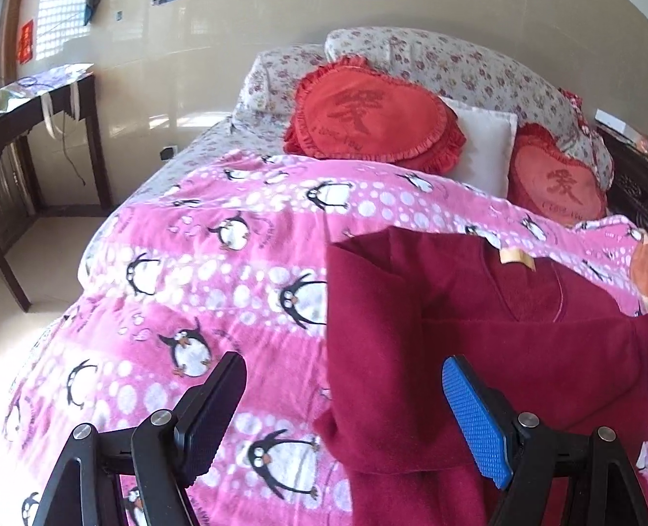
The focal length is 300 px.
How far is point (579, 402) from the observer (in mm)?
180

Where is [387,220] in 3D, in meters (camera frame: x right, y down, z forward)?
(0.066, -0.046, 0.312)

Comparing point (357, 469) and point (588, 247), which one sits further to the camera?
point (588, 247)

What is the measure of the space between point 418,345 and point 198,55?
131.5 cm

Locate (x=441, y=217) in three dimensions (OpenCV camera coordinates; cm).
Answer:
(13.6, -5.5, 33.3)

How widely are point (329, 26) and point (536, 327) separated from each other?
1142 millimetres

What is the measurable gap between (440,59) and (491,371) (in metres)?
0.858

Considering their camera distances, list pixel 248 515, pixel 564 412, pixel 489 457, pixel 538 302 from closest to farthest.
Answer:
pixel 489 457, pixel 248 515, pixel 564 412, pixel 538 302

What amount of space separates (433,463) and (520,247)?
27.7 centimetres

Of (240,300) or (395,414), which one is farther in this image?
(240,300)

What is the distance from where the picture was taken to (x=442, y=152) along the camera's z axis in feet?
1.979

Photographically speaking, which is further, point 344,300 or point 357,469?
point 344,300

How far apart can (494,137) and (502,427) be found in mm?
823

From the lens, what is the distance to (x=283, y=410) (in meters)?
0.205

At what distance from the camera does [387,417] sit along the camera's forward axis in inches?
6.92

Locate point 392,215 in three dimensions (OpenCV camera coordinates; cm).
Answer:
(7.3, -5.2, 31.7)

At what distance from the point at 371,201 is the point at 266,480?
284mm

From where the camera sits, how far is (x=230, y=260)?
28.5cm

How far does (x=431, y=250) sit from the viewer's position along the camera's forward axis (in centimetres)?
26.4

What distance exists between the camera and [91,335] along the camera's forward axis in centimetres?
22.7

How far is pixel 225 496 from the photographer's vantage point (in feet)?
0.494

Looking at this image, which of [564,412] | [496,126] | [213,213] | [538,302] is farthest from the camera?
[496,126]

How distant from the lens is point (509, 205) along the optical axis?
1.309ft
